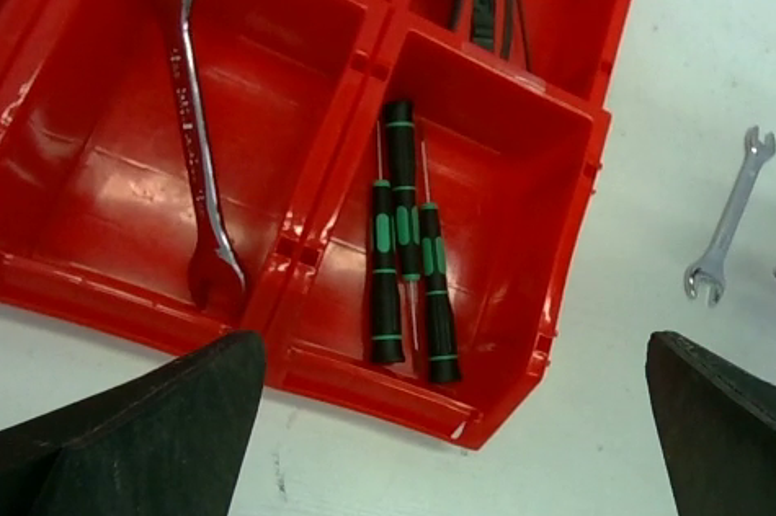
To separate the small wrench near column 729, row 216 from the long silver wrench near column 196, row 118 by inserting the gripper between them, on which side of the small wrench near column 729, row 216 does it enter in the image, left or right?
left

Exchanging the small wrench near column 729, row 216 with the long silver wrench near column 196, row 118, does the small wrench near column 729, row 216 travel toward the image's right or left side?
left

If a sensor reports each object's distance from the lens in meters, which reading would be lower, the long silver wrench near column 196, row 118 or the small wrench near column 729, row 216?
the long silver wrench

